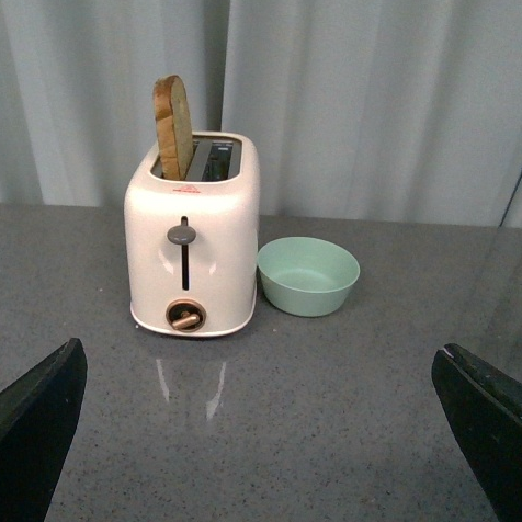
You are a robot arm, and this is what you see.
- Given the gripper's current pointing direction, how far ahead of the fingertips is the toaster near <192, 248> (cm)? Digits only.
= 26.6
- Should you shift left or right to be lined up with the toaster near <192, 248>?
= left
